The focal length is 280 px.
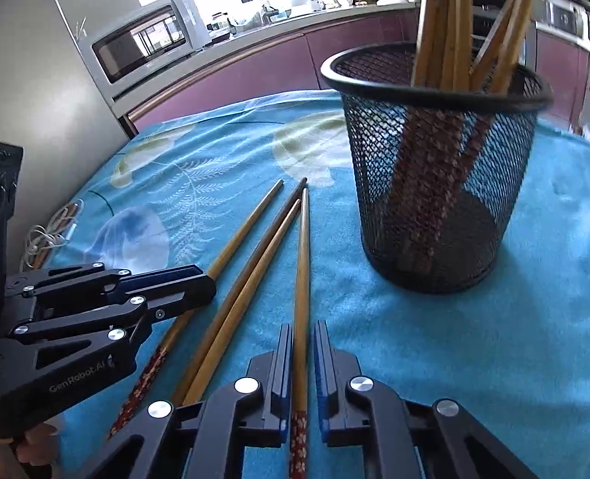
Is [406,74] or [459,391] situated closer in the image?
[459,391]

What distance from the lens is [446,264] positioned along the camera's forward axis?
0.365 feet

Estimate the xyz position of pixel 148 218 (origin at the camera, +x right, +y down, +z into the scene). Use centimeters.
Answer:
(-14.2, -2.3, 24.4)

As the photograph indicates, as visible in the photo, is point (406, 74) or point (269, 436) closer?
point (269, 436)

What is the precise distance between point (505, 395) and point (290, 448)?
0.313ft

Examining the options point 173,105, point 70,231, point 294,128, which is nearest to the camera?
point 294,128

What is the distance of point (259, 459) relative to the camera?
0.302 ft

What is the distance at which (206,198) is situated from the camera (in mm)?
233

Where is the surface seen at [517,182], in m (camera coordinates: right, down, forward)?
(0.084, -0.024, 0.080)

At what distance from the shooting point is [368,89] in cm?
6.9

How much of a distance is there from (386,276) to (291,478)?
106 millimetres

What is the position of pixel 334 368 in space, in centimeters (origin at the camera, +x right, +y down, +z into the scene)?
(1.3, 4.4, 8.7)

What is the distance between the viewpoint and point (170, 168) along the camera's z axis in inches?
11.86

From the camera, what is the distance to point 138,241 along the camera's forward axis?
0.224 m

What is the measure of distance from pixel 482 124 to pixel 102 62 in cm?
97.0

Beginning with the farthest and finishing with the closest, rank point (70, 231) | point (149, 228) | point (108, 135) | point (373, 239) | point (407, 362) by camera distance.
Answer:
point (108, 135), point (70, 231), point (149, 228), point (373, 239), point (407, 362)

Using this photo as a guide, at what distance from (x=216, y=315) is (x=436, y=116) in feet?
0.454

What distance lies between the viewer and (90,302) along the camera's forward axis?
129 mm

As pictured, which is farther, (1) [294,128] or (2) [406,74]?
(1) [294,128]

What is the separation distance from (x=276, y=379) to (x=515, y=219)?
16.4cm

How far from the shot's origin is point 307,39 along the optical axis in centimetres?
89.8

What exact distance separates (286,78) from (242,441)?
1063 millimetres

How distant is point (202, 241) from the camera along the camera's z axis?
197 mm
